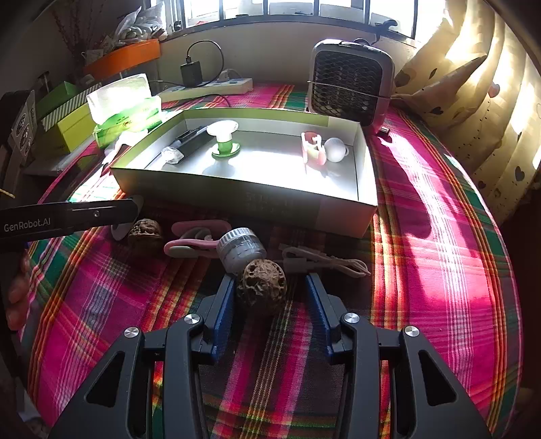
Using a camera-centered coordinate system with x forward, y right, z up, where is the power strip, in cm?

(38.0, -6.4, 31.0)

Tell me the x, y and z of the walnut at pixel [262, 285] as seen from the camera, in cm, with x forward, y right, z up.

(9.8, -0.3, -2.9)

